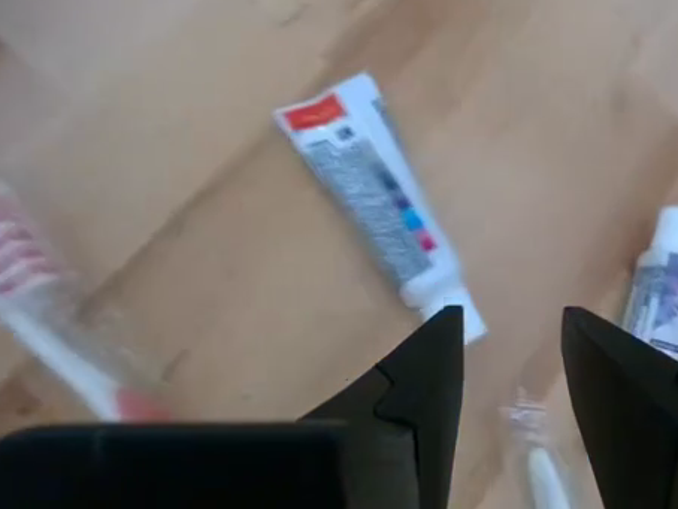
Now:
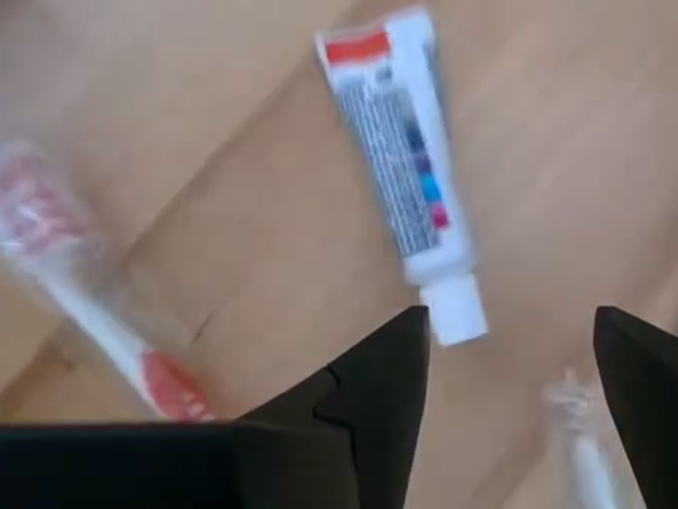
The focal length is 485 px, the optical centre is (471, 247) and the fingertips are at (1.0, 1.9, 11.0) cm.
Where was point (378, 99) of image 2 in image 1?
[344, 153]
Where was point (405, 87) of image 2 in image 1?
[367, 139]
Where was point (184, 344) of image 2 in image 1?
[155, 380]
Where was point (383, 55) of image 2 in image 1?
[338, 117]
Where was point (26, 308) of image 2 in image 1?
out of view
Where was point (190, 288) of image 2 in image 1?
[163, 326]
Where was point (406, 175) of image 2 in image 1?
[387, 212]
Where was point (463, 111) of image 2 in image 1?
[420, 167]
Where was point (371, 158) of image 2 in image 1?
[348, 205]
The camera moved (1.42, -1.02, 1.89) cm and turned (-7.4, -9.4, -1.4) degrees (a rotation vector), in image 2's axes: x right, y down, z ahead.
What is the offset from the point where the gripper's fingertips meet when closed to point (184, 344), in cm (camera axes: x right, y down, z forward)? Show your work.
In image 1: (155, 380)
Lens distortion: small
Without the rotation = (155, 380) rotated by (7.4, 9.4, 1.4) degrees = (262, 300)
Parallax in x = 262 - 184 = 78 px
Pixels from centre = 262 - 471 = -209 px
Depth = (focal length × move right - pixels from centre × move ahead) / parallax = (485 × 1.42 - (-209) × 1.89) / 78 = (688.7 - (-395.01)) / 78 = 1083.71 / 78 = 13.9 cm
Right of the camera = (x - centre x) × depth / focal length = (184 - 471) × 13.9 / 485 = -8.2 cm
Down from the camera = (y - centre y) × depth / focal length = (344 - 247) × 13.9 / 485 = 2.8 cm
Offset = (right, down, depth) - fingertips = (-8.2, 2.8, 13.9) - (1.0, 1.9, 11.0) = (-9.2, 0.9, 2.9) cm
Between the fingers? no
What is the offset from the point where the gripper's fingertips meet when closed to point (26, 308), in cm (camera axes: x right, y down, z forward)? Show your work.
In image 1: out of view, so can't triangulate
Depth by eye ≈ 13.6 cm
Right of the camera ≈ -12.7 cm
Down from the camera ≈ 1.7 cm
Offset = (right, down, depth) - fingertips = (-12.7, 1.7, 13.6) - (1.0, 1.9, 11.0) = (-13.7, -0.2, 2.6) cm
Between the fingers? no
